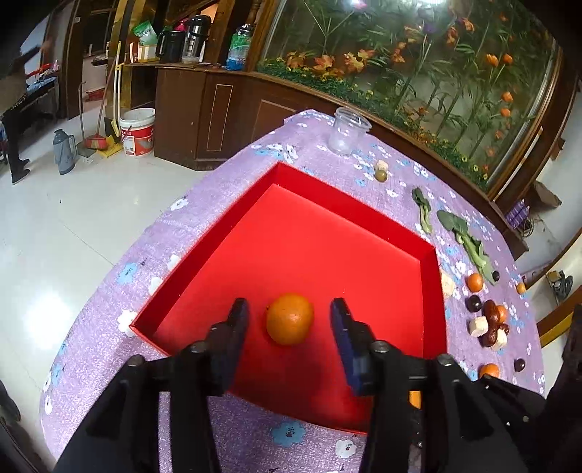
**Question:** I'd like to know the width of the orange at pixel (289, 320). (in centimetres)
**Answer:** It's about 3.1 cm across.

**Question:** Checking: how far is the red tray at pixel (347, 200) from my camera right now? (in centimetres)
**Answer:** The red tray at pixel (347, 200) sits about 26.0 cm away.

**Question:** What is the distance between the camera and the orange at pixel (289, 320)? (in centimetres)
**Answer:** Roughly 12.8 cm.

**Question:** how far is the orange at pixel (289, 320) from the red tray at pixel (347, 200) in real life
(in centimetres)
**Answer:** Straight line: 17.8 cm.

